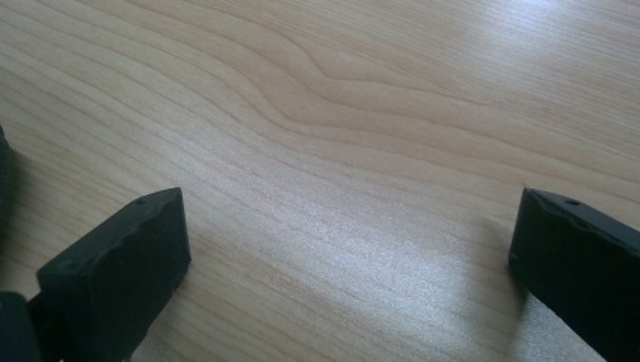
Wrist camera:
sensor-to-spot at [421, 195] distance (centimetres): 10.6
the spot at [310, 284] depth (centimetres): 9.4
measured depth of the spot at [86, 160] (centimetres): 11.2
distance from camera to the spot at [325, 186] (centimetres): 10.7
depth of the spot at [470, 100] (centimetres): 12.3
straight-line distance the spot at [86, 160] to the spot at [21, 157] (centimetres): 2.3
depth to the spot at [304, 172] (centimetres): 11.0
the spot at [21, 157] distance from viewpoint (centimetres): 11.3
